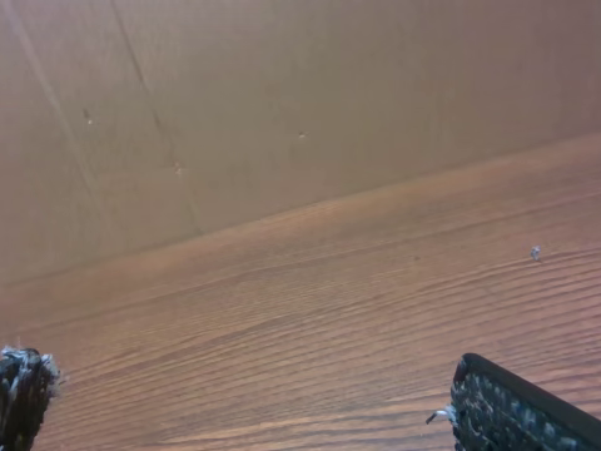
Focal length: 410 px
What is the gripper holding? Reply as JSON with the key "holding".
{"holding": null}
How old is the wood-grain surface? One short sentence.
I can't tell its age from the photo.
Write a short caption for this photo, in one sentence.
A gripper's dark, rough fingertips hover near a brown wood-grain surface beside a plain tan panel.
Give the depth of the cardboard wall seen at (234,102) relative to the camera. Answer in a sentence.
Its depth is about 56.7 cm.
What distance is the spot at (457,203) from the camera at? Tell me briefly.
Depth: 52.4 cm.
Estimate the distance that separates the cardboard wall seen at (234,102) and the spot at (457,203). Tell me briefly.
Close to 32.4 cm.
